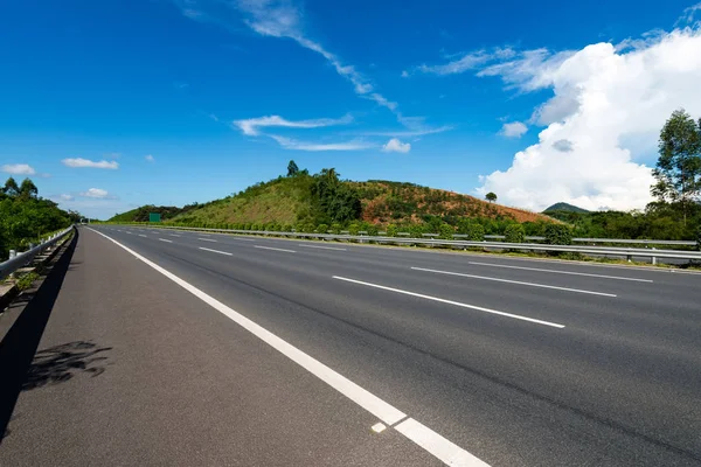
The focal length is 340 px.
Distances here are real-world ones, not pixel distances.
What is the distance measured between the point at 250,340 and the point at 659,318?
6490 mm

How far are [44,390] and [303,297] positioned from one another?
432 cm

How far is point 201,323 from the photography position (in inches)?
210

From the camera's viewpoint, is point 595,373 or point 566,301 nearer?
point 595,373

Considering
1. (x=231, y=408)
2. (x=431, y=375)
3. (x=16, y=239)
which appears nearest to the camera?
(x=231, y=408)

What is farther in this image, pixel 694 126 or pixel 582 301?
pixel 694 126

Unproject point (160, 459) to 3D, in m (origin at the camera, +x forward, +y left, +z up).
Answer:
(2.29, 1.27, -1.51)

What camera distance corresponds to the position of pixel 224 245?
2134 cm

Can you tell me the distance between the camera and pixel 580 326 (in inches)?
202

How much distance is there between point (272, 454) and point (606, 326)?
5222 mm

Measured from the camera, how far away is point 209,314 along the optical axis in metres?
5.86

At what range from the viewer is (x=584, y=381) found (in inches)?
132

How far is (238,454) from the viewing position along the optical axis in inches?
90.7

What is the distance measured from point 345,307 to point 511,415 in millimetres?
3747

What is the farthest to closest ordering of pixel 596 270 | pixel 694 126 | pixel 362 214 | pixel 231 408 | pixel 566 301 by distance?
pixel 362 214 > pixel 694 126 > pixel 596 270 > pixel 566 301 > pixel 231 408

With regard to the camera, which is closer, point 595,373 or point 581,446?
point 581,446

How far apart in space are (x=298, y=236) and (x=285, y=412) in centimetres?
3031

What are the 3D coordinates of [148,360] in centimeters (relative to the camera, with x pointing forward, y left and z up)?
(393, 232, -146)

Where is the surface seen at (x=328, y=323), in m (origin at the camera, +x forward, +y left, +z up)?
(5.25, 0.33, -1.39)

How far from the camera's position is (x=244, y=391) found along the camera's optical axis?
3.16 m

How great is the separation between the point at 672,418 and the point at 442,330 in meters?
2.50

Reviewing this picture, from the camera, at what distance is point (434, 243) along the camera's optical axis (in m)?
21.2

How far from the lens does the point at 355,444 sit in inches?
94.7
